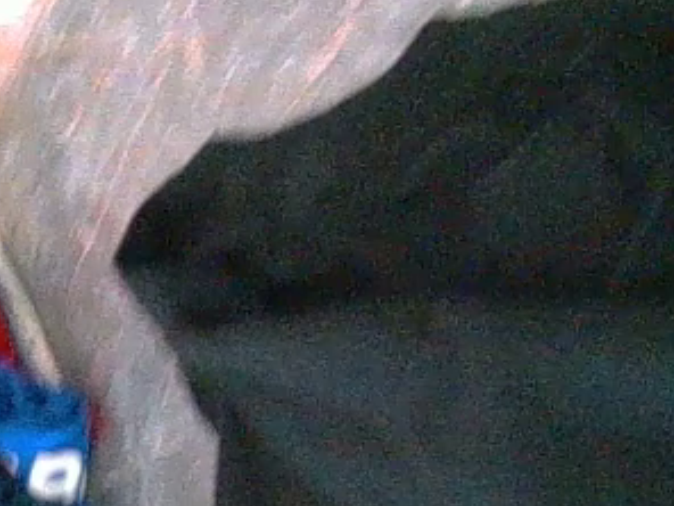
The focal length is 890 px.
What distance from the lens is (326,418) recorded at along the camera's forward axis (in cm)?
29.5

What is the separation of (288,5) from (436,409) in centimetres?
16.0

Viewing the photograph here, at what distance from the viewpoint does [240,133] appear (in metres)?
0.353

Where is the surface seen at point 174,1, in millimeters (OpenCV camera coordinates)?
(-66, -102, 371)

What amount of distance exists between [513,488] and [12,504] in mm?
315

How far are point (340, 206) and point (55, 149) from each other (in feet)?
0.752

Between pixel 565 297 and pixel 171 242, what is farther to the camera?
pixel 171 242

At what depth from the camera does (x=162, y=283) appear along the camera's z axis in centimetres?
33.6

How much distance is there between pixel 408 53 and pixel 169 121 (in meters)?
0.142

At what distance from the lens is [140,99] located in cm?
40.2

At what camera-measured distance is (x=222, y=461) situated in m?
0.347

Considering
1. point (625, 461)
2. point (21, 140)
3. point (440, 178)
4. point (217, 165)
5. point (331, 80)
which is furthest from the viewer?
point (21, 140)

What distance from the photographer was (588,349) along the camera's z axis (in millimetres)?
199

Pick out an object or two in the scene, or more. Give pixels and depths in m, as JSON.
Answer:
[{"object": "black t-shirt", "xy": [588, 415], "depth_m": 0.204}]

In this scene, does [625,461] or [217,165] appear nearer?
[625,461]

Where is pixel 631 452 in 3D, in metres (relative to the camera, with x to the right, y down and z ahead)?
(0.068, 0.046, 0.200)

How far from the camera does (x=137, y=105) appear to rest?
0.405 m

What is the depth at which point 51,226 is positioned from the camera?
49.0 cm
